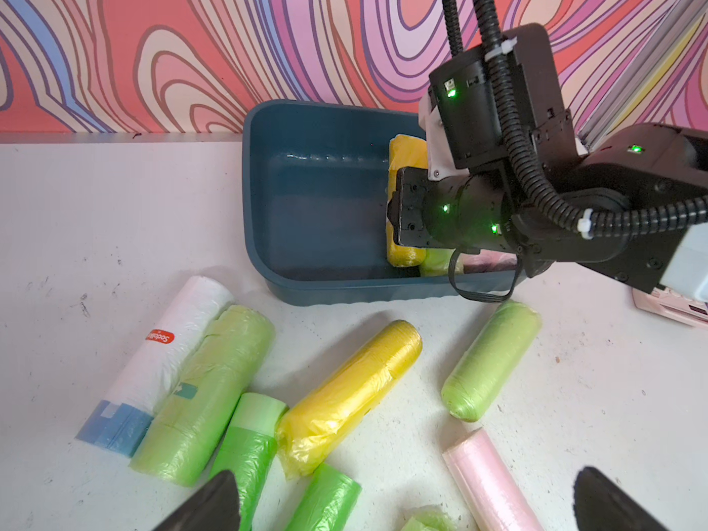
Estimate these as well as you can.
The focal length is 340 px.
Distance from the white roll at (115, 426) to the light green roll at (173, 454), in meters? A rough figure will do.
Roughly 0.05m
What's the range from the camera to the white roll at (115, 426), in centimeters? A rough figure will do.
Roughly 25cm
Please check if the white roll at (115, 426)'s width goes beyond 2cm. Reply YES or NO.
YES
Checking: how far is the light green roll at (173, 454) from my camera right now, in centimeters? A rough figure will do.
Roughly 25cm
